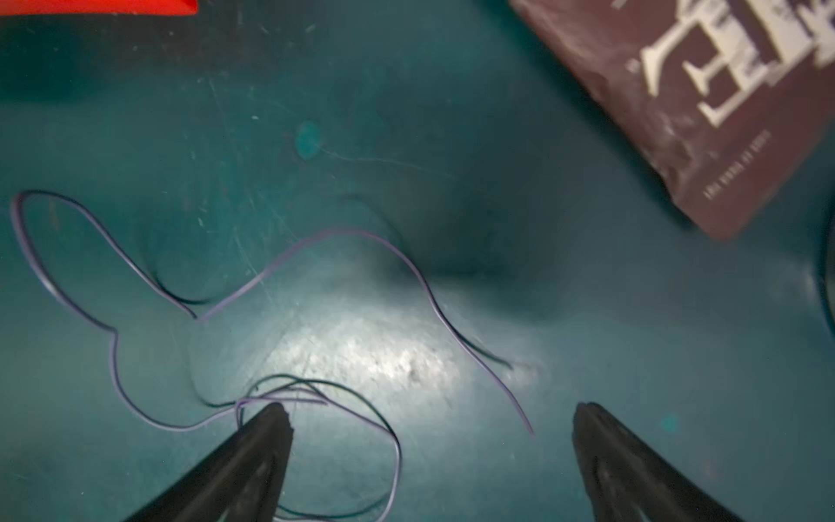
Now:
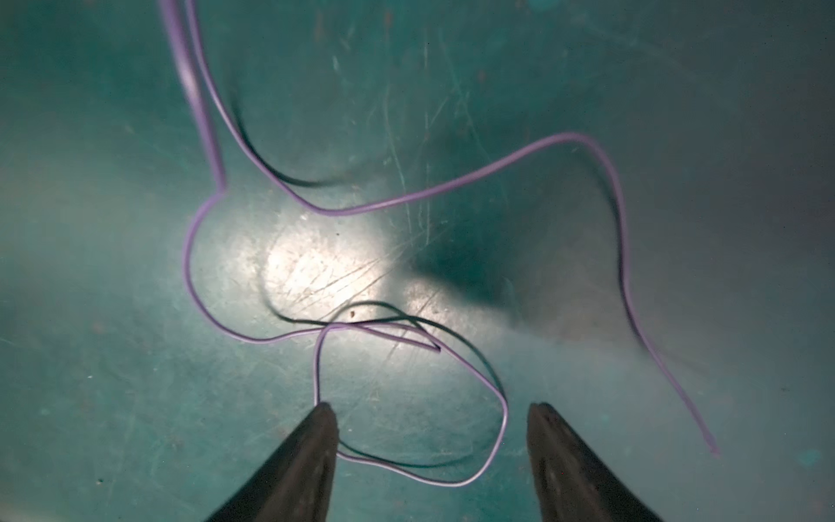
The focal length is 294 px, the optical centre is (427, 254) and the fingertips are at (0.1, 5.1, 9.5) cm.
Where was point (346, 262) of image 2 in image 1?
[242, 349]
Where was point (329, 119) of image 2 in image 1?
[206, 256]
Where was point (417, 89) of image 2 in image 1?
[253, 223]
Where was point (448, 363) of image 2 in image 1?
[337, 411]
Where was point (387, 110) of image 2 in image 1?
[239, 241]
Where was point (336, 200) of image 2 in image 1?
[216, 305]
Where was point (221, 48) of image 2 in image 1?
[134, 233]
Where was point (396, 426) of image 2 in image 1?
[318, 480]
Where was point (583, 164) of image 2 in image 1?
[372, 241]
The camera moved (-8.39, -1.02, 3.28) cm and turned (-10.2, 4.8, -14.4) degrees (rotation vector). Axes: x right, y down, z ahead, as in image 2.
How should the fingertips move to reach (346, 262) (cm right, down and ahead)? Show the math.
Match in image 1: (242, 349)
Lens distortion: small
With the camera's turn undone = (242, 349) rotated by (10.2, -4.8, 14.4) degrees = (199, 245)
Shift in x = 199 - 346 = -147 px
Pixels from centre = 199 - 427 = -228 px
Depth = (focal length · move right - pixels from centre · move ahead) / shift = (294 · (-8.39) - (-228) · 3.28) / (-147) = (-2466.66 - (-747.84)) / (-147) = -1718.82 / (-147) = 11.7 cm
Right of the camera = (x - centre x) · depth / focal length = (346 - 427) · 11.7 / 294 = -3.2 cm
Down from the camera = (y - centre y) · depth / focal length = (262 - 254) · 11.7 / 294 = 0.3 cm
Offset = (right, down, depth) - fingertips = (-3.2, 0.3, 11.7) - (0.1, 5.1, 9.5) = (-3.3, -4.8, 2.2) cm
Would closing now pinch that exact spot? no
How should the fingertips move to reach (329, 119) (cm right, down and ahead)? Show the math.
Match in image 1: (206, 256)
Lens distortion: small
With the camera's turn undone = (206, 256) rotated by (10.2, -4.8, 14.4) degrees = (171, 137)
Shift in x = 171 - 329 = -158 px
Pixels from centre = 171 - 427 = -256 px
Depth = (focal length · move right - pixels from centre · move ahead) / shift = (294 · (-8.39) - (-256) · 3.28) / (-158) = (-2466.66 - (-839.68)) / (-158) = -1626.98 / (-158) = 10.3 cm
Right of the camera ≈ -3.4 cm
Down from the camera ≈ -4.4 cm
Offset = (right, down, depth) - fingertips = (-3.4, -4.4, 10.3) - (0.1, 5.1, 9.5) = (-3.5, -9.5, 0.8) cm
Would closing now pinch that exact spot? no
